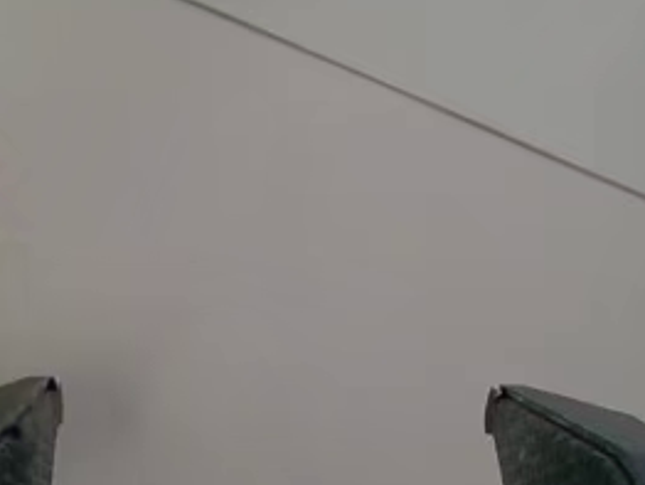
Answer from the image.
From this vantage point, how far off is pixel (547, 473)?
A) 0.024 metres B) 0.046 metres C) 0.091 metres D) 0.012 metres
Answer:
C) 0.091 metres
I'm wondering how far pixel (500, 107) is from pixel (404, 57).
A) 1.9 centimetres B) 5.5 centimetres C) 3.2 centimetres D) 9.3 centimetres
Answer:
C) 3.2 centimetres
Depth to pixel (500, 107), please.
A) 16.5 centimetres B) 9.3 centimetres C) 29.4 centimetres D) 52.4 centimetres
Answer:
C) 29.4 centimetres
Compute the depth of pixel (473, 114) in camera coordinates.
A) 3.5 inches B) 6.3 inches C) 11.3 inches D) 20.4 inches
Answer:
C) 11.3 inches
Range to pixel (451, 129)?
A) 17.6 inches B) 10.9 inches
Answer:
B) 10.9 inches
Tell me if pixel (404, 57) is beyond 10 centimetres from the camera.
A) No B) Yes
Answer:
B) Yes
